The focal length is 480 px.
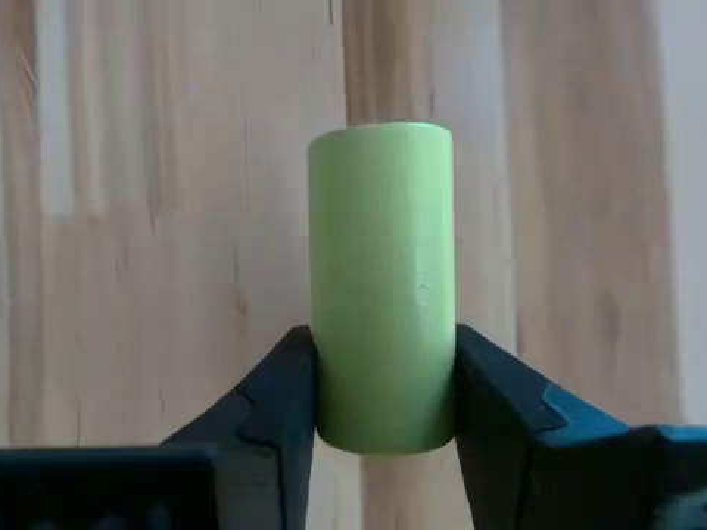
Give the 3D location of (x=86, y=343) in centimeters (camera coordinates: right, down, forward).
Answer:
(-7.5, 2.2, 13.0)

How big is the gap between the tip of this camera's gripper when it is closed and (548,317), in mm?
53

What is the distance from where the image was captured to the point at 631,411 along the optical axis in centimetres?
13.3

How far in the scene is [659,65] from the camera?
5.31 inches

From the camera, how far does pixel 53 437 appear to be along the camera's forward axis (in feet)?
0.426

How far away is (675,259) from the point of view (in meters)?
0.134

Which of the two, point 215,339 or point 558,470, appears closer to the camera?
point 558,470

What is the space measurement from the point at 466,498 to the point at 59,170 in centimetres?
14.6

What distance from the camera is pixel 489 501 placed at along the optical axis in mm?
78

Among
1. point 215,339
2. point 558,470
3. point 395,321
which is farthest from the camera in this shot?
point 215,339

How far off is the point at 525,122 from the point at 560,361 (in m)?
0.066

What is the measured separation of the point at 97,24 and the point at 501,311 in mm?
140

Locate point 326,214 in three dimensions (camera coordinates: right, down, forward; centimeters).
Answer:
(-0.5, -1.0, 9.2)

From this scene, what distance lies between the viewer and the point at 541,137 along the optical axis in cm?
13.4

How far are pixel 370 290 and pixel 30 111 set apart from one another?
11.6 cm

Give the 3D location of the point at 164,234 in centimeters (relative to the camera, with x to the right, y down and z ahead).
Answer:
(-5.3, -0.9, 13.2)

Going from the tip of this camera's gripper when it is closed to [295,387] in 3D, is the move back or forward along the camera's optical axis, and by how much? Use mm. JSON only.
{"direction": "back", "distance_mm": 32}

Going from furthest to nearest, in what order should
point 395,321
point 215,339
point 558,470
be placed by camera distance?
point 215,339 > point 395,321 > point 558,470

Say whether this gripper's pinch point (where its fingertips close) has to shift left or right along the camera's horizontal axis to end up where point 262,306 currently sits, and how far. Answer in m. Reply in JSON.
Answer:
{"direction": "left", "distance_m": 0.031}

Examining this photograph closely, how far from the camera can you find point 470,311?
0.133 m

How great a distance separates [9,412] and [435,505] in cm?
12.2

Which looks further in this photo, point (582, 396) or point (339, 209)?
point (582, 396)

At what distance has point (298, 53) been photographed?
0.437ft

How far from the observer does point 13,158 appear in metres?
0.131

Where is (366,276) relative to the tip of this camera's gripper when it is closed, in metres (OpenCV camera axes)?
(-0.003, -0.016, -0.021)

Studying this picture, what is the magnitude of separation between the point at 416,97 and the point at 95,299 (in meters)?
0.106

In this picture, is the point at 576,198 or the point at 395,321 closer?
the point at 395,321
